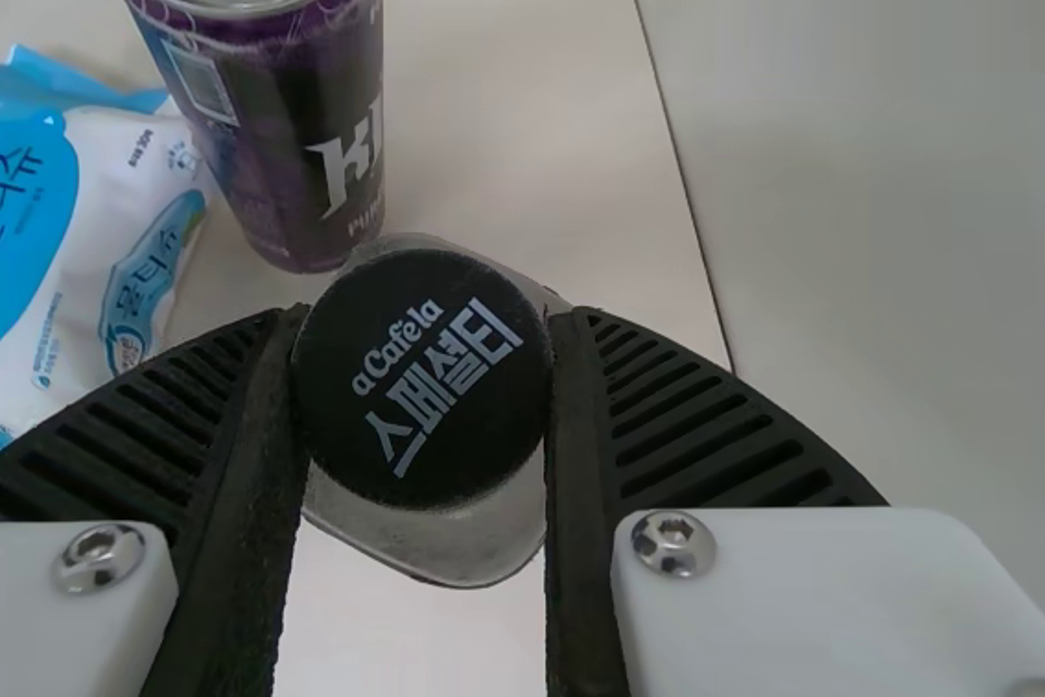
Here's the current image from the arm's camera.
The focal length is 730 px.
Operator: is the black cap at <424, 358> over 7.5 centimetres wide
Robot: No.
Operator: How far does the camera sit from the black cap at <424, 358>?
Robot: About 10 centimetres.
